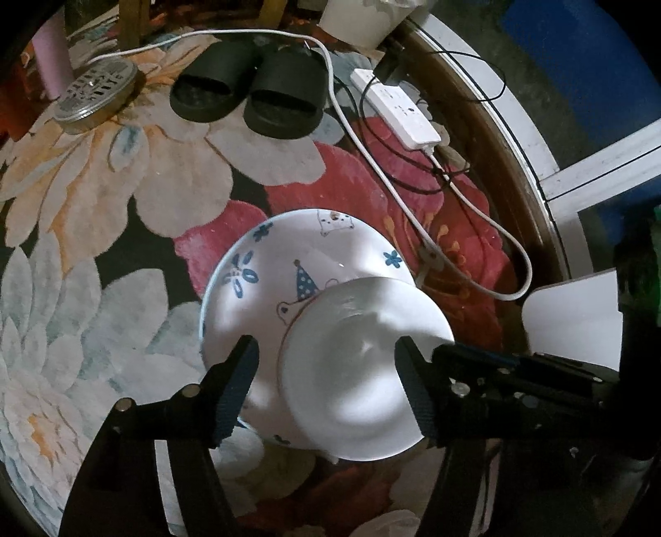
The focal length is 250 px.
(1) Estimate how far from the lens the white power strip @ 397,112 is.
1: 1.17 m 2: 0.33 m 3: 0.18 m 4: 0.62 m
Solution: 2: 0.33 m
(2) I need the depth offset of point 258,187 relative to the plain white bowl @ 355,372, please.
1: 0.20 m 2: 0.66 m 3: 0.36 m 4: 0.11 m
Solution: 4: 0.11 m
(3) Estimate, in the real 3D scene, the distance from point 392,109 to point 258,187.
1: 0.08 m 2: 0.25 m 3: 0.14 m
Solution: 2: 0.25 m
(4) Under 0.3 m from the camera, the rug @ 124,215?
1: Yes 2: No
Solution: 1: Yes
